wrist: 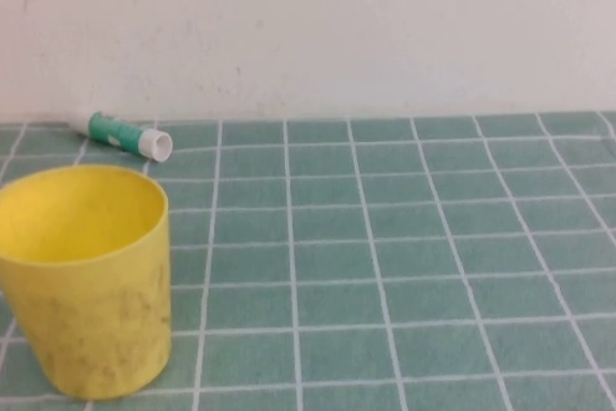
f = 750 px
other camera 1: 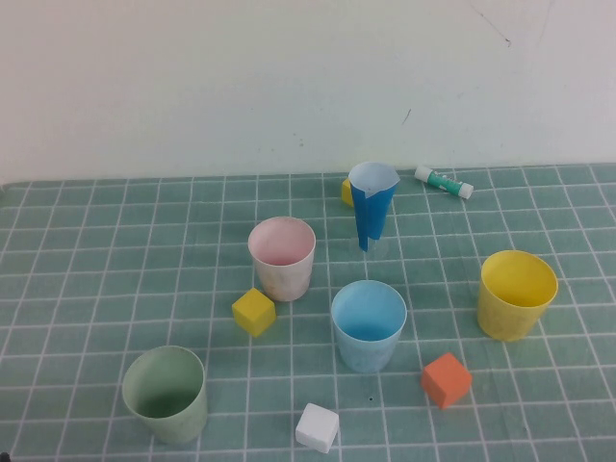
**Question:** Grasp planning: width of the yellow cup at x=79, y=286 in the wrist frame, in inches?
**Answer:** 2.8

